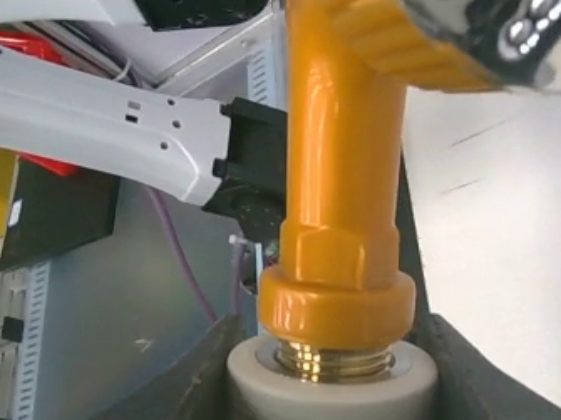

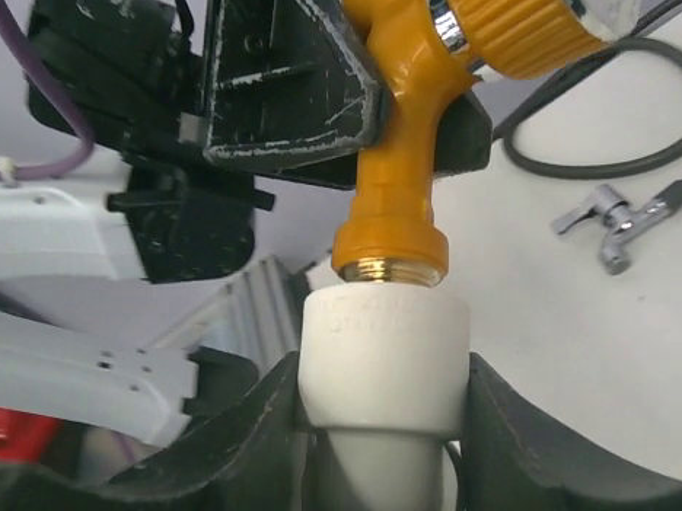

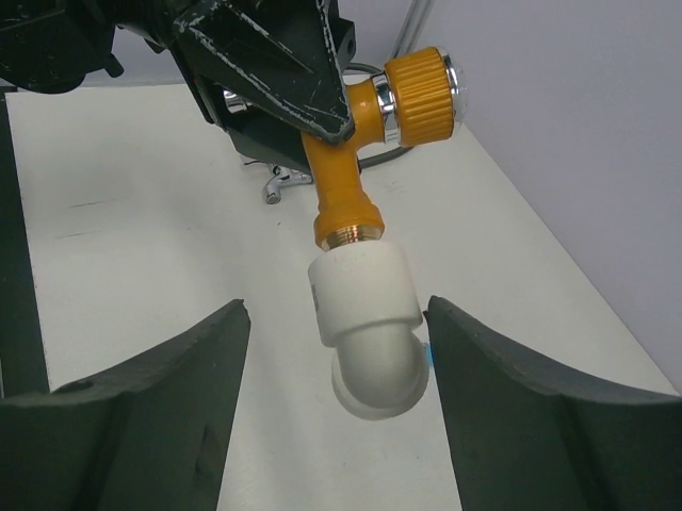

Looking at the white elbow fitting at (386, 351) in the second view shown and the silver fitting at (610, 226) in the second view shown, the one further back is the silver fitting.
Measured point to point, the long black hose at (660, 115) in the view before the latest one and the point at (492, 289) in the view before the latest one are 24.6 centimetres apart.
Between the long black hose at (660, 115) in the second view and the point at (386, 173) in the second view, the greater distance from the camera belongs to the long black hose at (660, 115) in the second view.
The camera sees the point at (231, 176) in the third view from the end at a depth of 44.5 centimetres.
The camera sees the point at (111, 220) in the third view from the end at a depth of 78.7 centimetres.
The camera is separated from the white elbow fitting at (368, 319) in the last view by 12.8 centimetres.
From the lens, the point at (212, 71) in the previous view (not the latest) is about 19.0 centimetres away.
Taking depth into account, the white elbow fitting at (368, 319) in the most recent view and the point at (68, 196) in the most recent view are 48.6 centimetres apart.
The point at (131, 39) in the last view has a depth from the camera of 60.3 centimetres.
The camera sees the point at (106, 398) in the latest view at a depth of 6.5 centimetres.
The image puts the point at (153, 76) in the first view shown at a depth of 83.8 centimetres.
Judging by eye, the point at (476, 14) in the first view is 7.5 centimetres from the camera.
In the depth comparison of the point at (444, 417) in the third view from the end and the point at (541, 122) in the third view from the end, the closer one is the point at (444, 417) in the third view from the end.
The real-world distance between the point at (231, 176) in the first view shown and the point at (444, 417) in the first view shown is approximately 35.0 centimetres.
